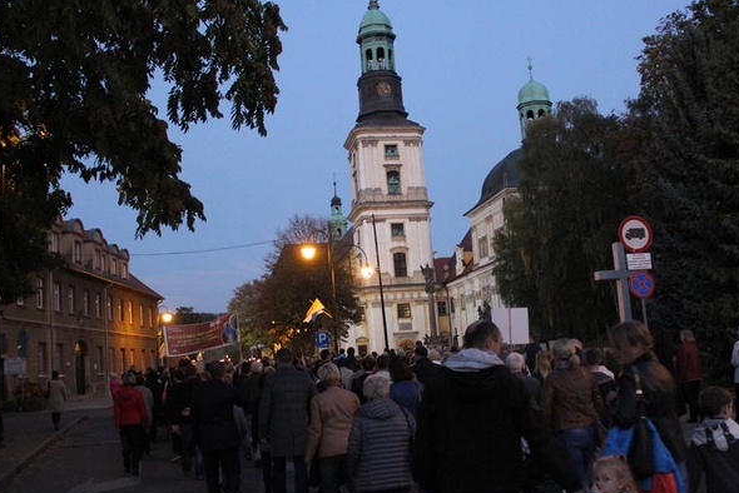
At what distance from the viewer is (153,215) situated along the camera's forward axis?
1099 cm

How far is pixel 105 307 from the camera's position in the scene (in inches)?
2319

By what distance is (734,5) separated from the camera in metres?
26.1

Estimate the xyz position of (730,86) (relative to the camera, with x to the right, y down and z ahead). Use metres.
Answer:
(9.70, -4.29, 24.80)

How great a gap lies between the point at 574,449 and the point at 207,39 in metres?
6.21

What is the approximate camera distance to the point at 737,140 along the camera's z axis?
23.5m

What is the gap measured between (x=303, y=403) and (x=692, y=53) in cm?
2116

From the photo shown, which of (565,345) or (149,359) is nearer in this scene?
(565,345)

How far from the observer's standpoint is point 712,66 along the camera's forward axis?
2598 cm

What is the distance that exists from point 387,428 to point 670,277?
67.2 feet

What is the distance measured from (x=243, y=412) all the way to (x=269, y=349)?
54.3 m

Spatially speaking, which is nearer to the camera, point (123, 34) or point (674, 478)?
point (674, 478)

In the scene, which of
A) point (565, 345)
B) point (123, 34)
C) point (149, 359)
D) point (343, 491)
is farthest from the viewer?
point (149, 359)

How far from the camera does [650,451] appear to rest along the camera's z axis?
5566 millimetres

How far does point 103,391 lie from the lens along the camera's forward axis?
190 feet

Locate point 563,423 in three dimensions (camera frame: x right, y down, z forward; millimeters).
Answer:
(1813, 1660, 8674)

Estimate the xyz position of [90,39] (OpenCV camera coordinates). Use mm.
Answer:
(-2957, -2199, 9821)

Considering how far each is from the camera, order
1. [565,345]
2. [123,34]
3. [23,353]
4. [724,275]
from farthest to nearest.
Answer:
[23,353], [724,275], [123,34], [565,345]

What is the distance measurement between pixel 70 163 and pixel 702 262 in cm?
1817

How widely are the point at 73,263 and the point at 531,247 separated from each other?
2550 centimetres

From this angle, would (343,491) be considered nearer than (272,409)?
No

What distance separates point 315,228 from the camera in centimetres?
6317

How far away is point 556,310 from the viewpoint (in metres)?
40.6
